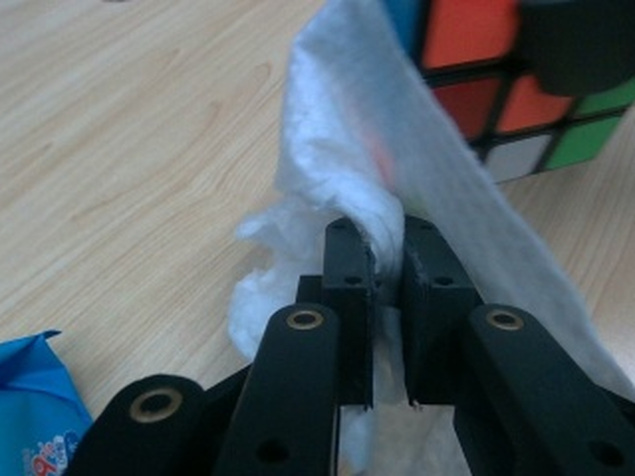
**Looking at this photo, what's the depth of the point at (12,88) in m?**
approx. 0.276 metres

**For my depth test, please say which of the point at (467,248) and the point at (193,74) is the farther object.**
the point at (193,74)

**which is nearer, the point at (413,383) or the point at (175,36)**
the point at (413,383)

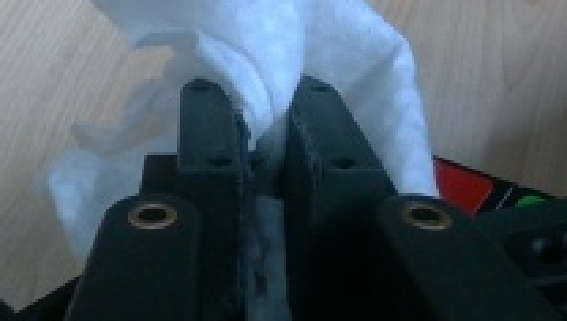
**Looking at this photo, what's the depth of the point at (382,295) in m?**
approx. 0.073 metres

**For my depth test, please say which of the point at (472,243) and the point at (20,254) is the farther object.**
the point at (20,254)

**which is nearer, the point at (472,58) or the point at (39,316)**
the point at (39,316)

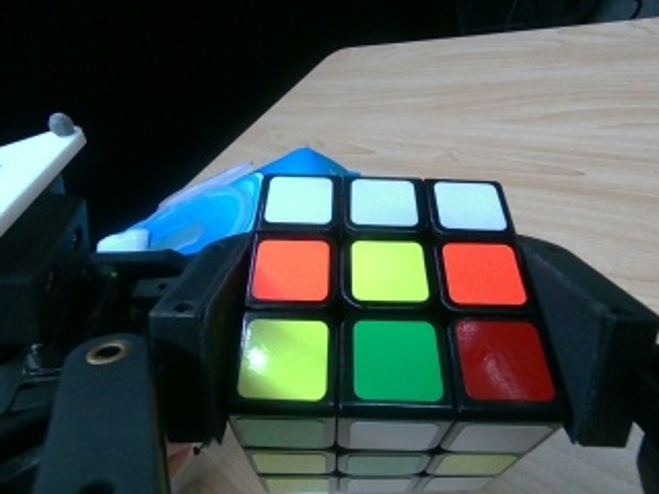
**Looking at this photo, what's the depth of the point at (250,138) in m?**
approx. 0.550 metres

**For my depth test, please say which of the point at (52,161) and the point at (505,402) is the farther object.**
the point at (52,161)

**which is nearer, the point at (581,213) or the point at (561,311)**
the point at (561,311)

